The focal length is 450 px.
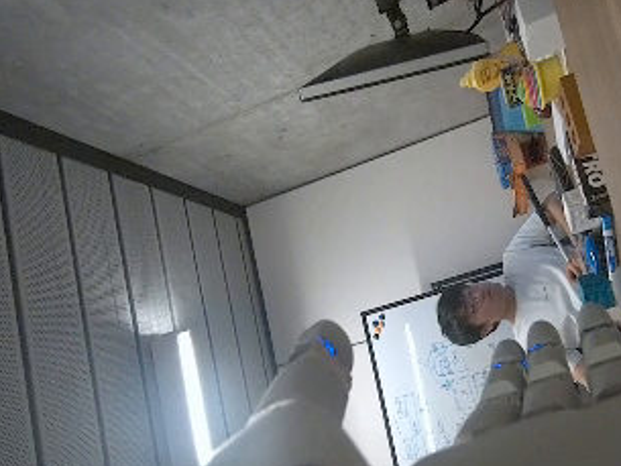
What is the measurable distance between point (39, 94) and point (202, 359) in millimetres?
1052

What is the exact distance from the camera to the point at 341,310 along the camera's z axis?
2.46 m

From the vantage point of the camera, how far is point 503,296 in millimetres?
1536

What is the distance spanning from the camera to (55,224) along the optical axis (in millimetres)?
1798

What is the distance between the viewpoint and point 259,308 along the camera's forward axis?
262.7 cm

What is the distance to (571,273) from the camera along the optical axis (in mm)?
1323

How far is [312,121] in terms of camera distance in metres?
2.12

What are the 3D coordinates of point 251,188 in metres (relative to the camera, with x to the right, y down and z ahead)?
(-0.282, -0.206, 2.630)

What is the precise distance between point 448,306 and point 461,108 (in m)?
1.05

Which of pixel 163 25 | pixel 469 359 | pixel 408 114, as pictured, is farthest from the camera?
pixel 408 114

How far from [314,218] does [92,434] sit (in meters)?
1.42

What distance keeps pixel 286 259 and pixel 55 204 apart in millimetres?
1119

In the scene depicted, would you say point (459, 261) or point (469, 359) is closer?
point (469, 359)

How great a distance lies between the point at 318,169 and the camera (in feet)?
8.46

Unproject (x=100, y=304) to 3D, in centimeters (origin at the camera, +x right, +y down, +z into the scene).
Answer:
(-71.2, 24.9, 182.1)

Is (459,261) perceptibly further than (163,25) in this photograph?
Yes

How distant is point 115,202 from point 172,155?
30.5 cm

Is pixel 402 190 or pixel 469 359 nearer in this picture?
pixel 469 359

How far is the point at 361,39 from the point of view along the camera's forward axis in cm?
168.0

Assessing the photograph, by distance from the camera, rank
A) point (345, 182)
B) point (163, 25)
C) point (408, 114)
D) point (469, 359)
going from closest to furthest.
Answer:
1. point (163, 25)
2. point (469, 359)
3. point (408, 114)
4. point (345, 182)

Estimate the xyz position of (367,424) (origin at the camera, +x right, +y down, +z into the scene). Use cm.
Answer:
(30.0, 92.8, 228.6)

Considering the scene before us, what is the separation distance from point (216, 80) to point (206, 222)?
2.757 feet

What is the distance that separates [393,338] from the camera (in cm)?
203.3
